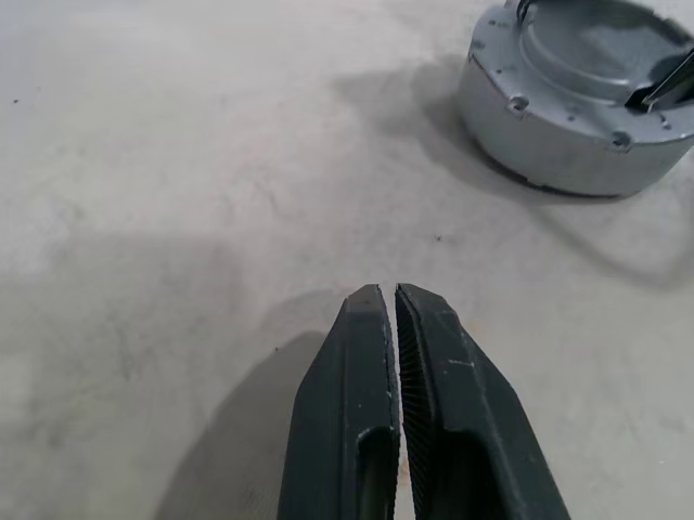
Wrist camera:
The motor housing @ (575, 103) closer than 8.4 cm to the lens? No.
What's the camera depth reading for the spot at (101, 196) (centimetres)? Roughly 14.4 cm.
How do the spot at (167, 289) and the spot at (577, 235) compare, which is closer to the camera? The spot at (167, 289).
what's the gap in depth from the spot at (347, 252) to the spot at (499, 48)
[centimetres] Roughly 2.4 cm.
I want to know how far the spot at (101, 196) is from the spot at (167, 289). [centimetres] Roughly 4.8 cm.
